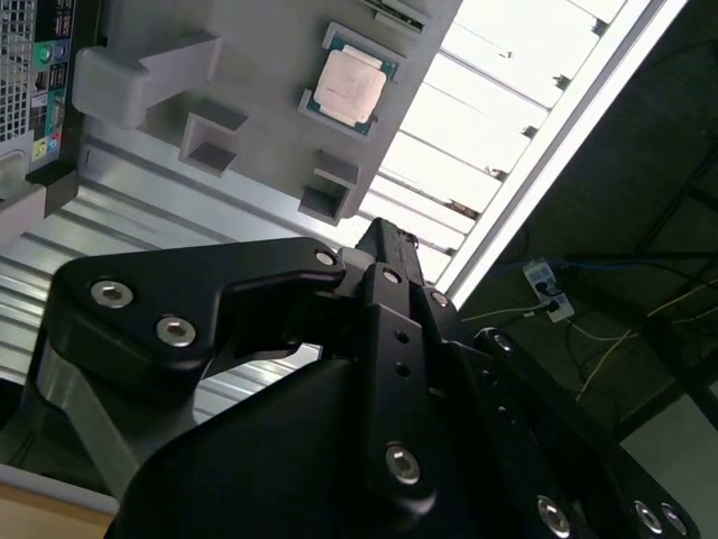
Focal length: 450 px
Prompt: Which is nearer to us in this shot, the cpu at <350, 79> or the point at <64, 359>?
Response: The point at <64, 359>

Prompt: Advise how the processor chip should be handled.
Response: Grip it gently by its edges and avoid touching the contacts on its underside.

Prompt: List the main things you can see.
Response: Black gripper, CPU, grey fixture, slatted metal surface, computer ports, cables

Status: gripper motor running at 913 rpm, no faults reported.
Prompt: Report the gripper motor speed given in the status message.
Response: The gripper motor is running at 913 rpm.

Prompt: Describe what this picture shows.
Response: A black robotic gripper reaches over a slatted metal work surface where a processor chip sits in a grey fixture, with computer ports at the left and cables on the dark floor at the right.

